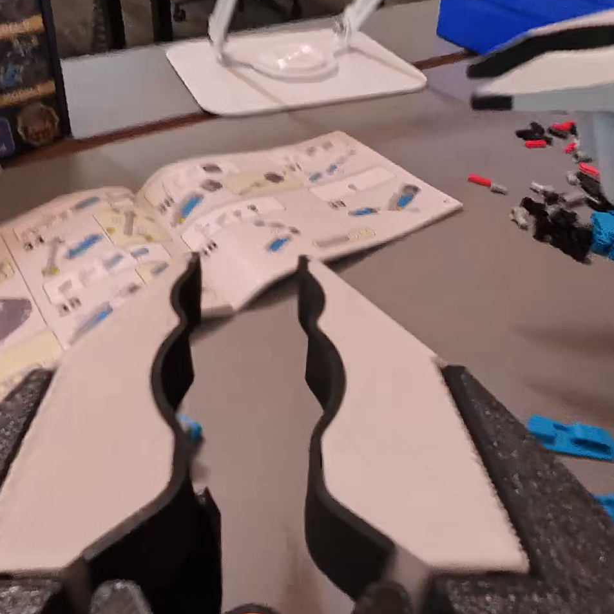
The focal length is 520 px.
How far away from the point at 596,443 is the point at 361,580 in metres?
0.198

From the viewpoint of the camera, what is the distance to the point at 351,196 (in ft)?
1.177

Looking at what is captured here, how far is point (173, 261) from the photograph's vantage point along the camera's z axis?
11.24 inches

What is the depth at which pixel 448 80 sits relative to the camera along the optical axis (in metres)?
0.526

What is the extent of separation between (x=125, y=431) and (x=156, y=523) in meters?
0.017

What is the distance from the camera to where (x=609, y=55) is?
0.605 feet

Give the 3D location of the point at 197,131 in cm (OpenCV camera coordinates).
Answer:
(-9.2, -14.3, 41.4)

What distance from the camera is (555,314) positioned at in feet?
0.980

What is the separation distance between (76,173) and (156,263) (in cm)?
13.2

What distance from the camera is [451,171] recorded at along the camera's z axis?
401 mm

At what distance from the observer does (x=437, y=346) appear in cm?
27.2

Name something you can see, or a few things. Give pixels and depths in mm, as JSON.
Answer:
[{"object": "grey table", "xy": [509, 361], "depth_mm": 270}]

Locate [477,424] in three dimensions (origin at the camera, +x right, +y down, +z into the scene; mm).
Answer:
(26, 18, 85)

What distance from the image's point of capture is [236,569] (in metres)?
0.184
